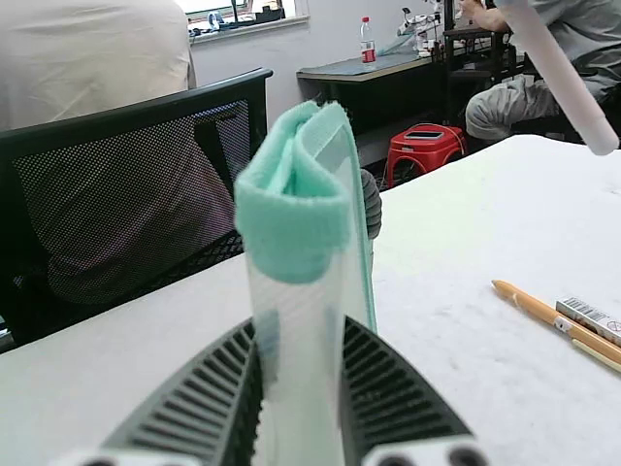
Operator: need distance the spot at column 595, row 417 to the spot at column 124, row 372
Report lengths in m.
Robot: 0.350m
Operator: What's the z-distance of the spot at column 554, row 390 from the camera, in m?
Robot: 0.295m
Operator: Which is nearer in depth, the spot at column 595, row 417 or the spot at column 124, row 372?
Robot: the spot at column 595, row 417
